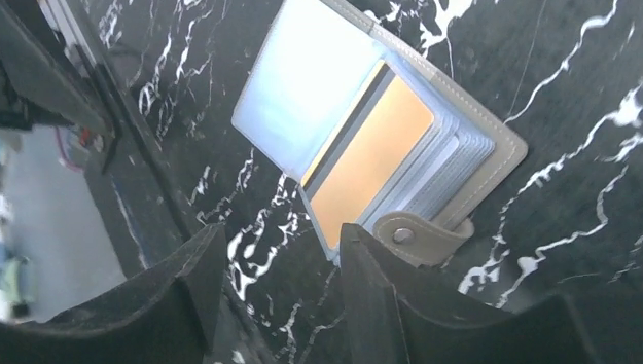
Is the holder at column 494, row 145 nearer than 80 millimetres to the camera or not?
No.
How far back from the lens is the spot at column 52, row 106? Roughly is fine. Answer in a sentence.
Seen from the camera, the spot at column 52, row 106 lies at a depth of 227 millimetres.
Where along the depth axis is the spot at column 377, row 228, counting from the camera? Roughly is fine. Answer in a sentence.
Measured from the camera, the spot at column 377, row 228 is 187 millimetres away.
